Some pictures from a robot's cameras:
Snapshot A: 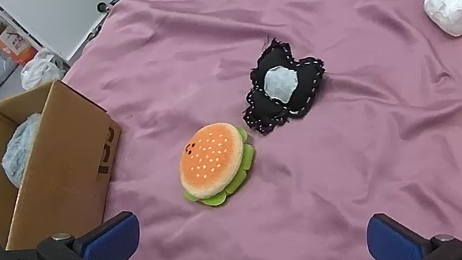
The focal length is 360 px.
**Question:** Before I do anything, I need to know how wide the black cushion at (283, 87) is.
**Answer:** 2.1in

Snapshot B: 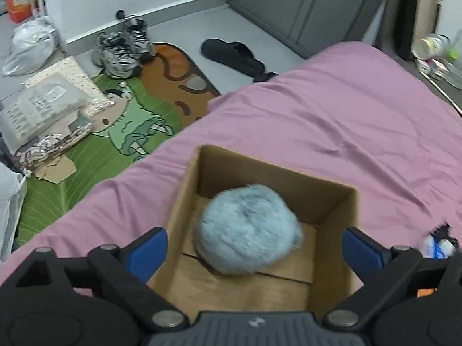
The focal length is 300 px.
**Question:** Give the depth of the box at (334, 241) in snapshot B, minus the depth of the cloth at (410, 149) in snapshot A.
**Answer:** 2.5in

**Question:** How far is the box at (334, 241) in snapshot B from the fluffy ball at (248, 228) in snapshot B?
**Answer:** 3.5in

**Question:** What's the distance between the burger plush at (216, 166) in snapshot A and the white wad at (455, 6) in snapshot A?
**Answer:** 8.4in

